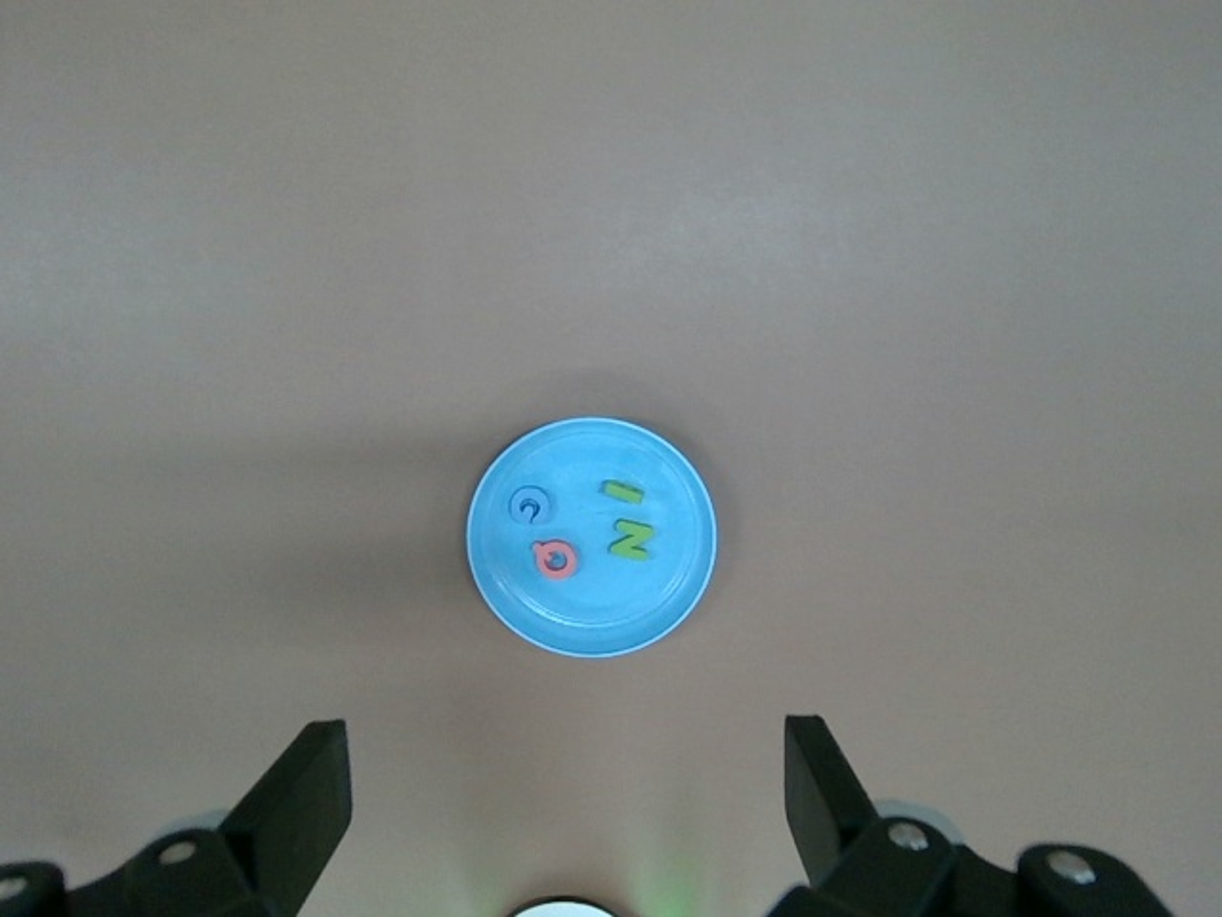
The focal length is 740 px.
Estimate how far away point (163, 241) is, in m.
0.563
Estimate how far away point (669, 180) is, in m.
0.557
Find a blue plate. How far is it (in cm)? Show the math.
Position in the image: (594, 623)
Opposite edges: (466, 537), (716, 537)
Span in pixels = 716 - 466 = 250 px
Actual span ≈ 19.8 cm
Distance from the camera = focal length × actual span / span in pixels = 740 × 19.8 / 250 = 58.6 cm
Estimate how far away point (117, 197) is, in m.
0.557
